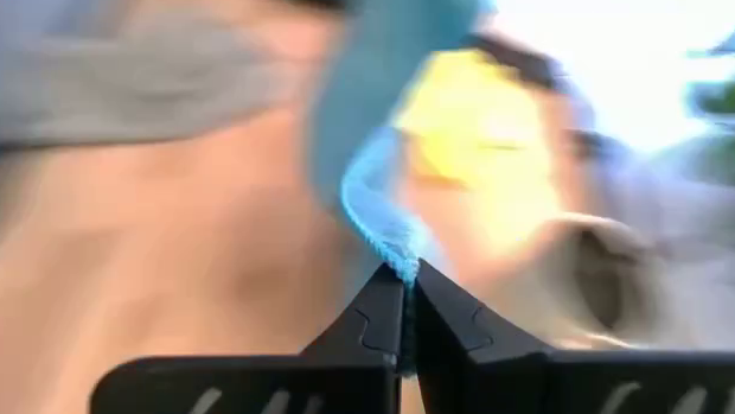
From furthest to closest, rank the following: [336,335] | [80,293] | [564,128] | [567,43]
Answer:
[567,43], [564,128], [80,293], [336,335]

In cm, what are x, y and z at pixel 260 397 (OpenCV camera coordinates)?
(-1.0, 1.8, 3.6)

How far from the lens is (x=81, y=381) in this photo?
31.8cm

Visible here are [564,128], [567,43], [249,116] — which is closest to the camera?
[249,116]

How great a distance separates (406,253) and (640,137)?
2.985 ft

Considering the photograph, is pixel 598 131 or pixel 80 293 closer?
pixel 80 293

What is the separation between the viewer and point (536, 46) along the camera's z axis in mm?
808

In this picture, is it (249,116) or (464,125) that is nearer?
(249,116)

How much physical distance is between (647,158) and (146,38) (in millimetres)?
899

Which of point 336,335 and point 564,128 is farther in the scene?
point 564,128

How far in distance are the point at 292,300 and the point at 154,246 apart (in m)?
0.149

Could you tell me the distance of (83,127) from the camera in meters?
0.396

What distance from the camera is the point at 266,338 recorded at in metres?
0.384

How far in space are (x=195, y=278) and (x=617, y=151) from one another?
77.5 centimetres

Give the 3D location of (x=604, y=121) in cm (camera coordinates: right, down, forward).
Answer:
(48.2, -17.4, 77.6)

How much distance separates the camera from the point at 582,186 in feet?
2.177

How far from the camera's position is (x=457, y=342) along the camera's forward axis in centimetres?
6.2

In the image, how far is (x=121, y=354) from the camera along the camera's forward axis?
0.336 metres

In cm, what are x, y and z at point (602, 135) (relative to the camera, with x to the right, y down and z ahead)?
(46.4, -14.0, 75.1)

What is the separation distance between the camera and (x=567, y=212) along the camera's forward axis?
62.4cm

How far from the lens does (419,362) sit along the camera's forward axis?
8.7cm

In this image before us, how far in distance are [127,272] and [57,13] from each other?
32.3 centimetres

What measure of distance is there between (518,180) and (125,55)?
0.571 m
